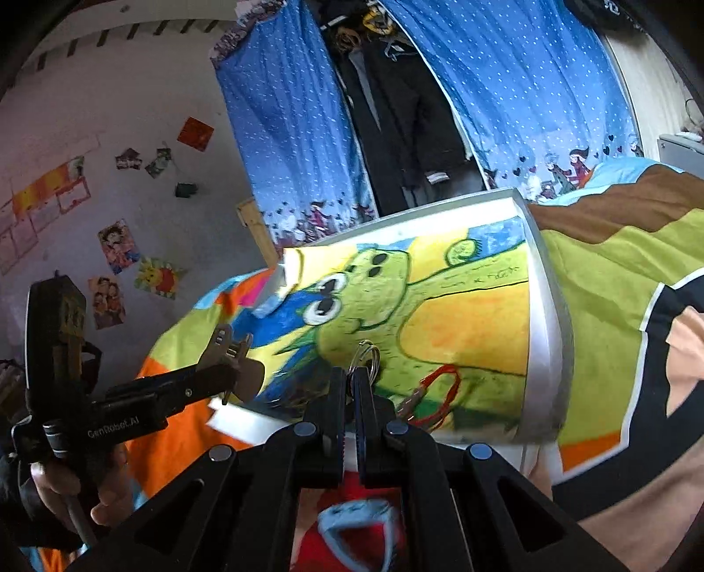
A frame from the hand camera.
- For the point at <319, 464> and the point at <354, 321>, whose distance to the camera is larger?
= point at <354, 321>
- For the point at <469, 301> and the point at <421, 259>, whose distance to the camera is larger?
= point at <421, 259>
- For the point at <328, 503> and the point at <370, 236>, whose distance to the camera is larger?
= point at <370, 236>
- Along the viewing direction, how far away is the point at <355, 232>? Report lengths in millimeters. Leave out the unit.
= 356
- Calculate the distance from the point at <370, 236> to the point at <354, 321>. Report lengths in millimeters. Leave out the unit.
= 129
